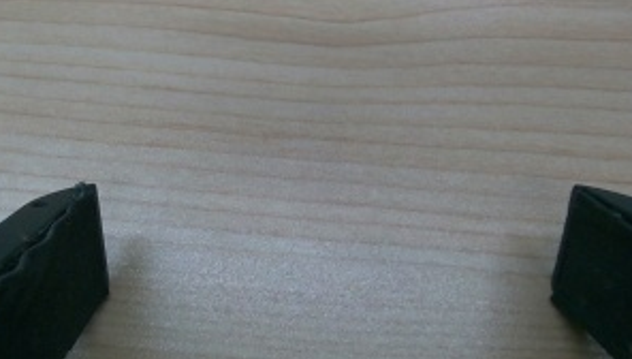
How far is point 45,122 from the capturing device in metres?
0.110

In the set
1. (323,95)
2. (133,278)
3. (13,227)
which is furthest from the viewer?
(323,95)

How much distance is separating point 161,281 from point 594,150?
105 millimetres

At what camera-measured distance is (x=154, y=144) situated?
4.29 inches

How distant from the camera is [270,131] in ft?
0.368

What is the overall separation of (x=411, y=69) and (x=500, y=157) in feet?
0.104

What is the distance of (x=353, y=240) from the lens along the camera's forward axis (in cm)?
10.2

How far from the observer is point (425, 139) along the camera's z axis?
0.114 meters

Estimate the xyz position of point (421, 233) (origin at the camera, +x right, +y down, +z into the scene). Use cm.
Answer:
(2.3, 1.2, 10.3)

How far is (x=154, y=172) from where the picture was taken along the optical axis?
0.347 feet

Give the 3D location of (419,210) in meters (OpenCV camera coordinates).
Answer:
(0.023, 0.007, 0.106)

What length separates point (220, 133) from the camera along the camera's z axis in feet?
0.365

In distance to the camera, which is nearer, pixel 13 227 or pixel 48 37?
pixel 13 227

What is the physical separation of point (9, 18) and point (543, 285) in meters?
0.153

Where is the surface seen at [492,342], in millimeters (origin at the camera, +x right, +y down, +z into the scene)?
(35, 33, 96)

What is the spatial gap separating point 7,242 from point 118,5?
3.59 inches

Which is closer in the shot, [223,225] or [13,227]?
[13,227]

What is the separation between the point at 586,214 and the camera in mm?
80

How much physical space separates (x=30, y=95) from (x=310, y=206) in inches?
3.03

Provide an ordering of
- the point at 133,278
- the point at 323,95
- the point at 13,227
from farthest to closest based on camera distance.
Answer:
the point at 323,95
the point at 133,278
the point at 13,227

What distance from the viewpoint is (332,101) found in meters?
0.117

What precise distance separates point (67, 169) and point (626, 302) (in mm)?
112

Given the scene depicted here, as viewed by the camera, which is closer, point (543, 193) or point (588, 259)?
point (588, 259)
